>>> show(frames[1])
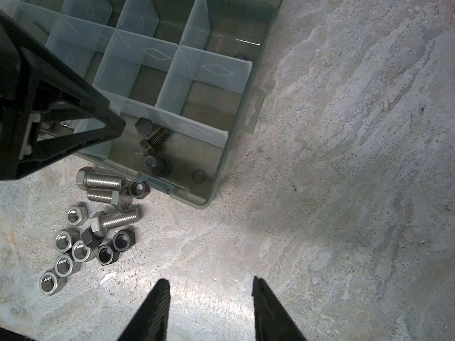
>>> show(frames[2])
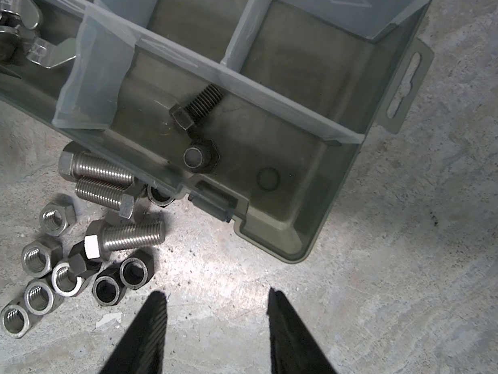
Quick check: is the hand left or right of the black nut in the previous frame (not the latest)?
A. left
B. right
B

